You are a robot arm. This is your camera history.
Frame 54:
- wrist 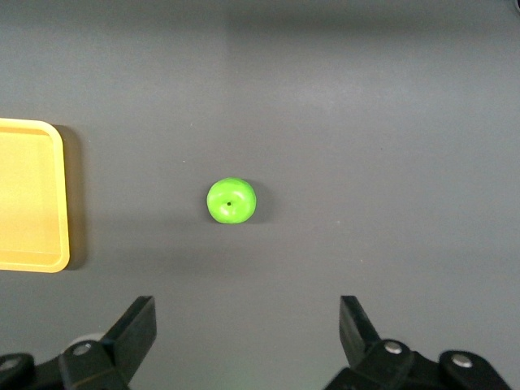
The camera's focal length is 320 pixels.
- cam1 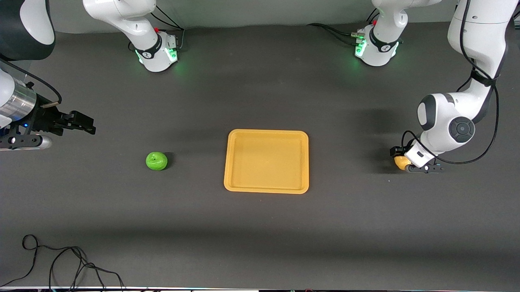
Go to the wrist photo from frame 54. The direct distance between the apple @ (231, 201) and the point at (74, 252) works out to 33.2 centimeters.
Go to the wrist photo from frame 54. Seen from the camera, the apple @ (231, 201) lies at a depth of 48.8 centimeters.
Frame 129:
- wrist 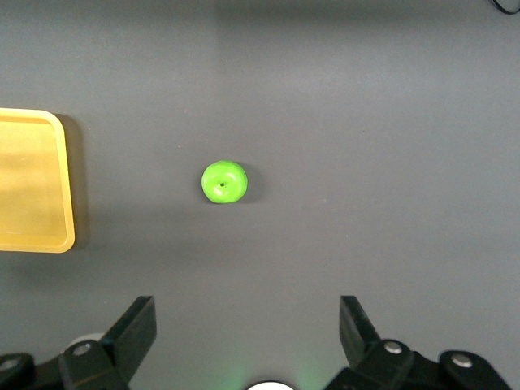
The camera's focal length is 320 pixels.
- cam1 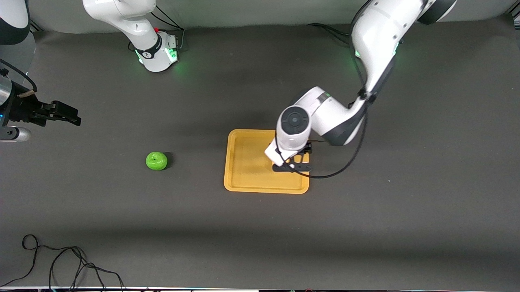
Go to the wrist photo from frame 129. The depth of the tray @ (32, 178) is 59.3 centimeters.
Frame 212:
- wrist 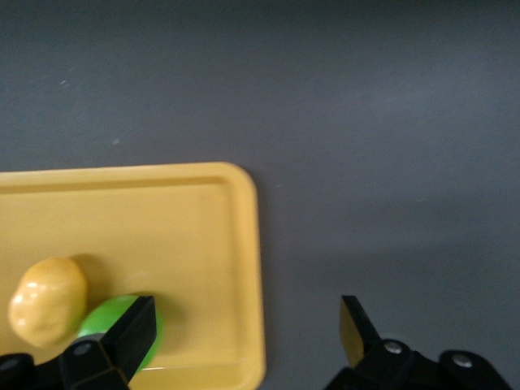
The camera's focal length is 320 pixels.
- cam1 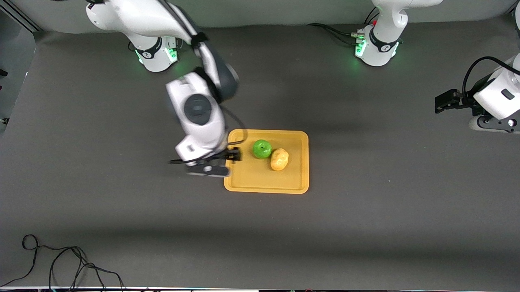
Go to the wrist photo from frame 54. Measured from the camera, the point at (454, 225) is 56.1 centimeters away.
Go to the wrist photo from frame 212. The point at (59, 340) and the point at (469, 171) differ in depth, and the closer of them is the point at (59, 340).
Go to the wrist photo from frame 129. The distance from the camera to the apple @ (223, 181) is 52.8 centimeters.
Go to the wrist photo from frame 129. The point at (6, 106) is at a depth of 56.1 centimeters.
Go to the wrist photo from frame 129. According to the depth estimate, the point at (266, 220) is 61.6 centimeters from the camera.
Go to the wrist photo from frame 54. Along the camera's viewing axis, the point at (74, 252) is 58.2 centimeters out.
